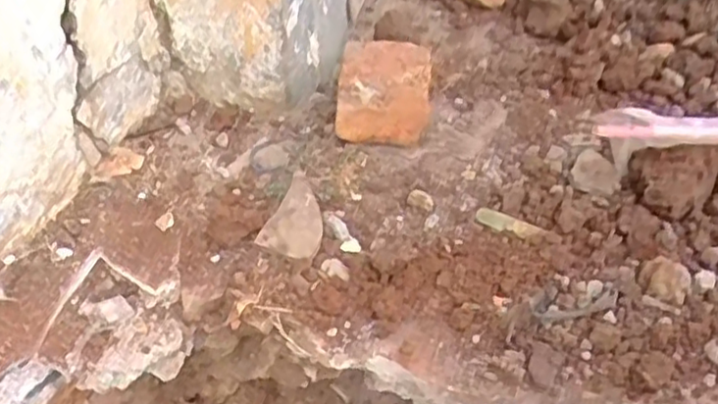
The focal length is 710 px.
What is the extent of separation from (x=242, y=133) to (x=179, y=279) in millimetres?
145

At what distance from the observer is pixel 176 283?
0.438 meters

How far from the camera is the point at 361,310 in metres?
0.410

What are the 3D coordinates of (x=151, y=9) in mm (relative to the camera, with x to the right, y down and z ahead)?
(-156, -145, 533)

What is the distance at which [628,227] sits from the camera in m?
0.443

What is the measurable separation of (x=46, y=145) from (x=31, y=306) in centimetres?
10.2

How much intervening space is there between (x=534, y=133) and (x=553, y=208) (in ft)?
0.280

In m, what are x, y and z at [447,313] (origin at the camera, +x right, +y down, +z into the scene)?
(0.051, 0.065, 0.410)

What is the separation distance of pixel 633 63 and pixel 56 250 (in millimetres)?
459

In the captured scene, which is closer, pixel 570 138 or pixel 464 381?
pixel 464 381

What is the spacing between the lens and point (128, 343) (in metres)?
0.418

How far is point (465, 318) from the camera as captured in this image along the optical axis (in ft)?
1.318

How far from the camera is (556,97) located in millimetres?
567

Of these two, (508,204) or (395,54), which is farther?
(395,54)

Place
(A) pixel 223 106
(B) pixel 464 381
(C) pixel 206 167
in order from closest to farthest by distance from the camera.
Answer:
(B) pixel 464 381 → (C) pixel 206 167 → (A) pixel 223 106

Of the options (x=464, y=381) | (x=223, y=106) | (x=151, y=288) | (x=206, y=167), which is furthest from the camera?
(x=223, y=106)

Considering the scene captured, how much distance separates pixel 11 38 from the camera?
1.311ft

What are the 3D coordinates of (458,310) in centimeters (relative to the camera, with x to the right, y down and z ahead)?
(5.7, 6.2, 40.5)

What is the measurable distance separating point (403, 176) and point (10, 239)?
0.260 meters

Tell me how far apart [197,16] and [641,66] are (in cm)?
35.5

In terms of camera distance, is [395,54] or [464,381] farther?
[395,54]

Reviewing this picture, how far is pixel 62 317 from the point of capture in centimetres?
42.4

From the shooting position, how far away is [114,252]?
0.455 meters
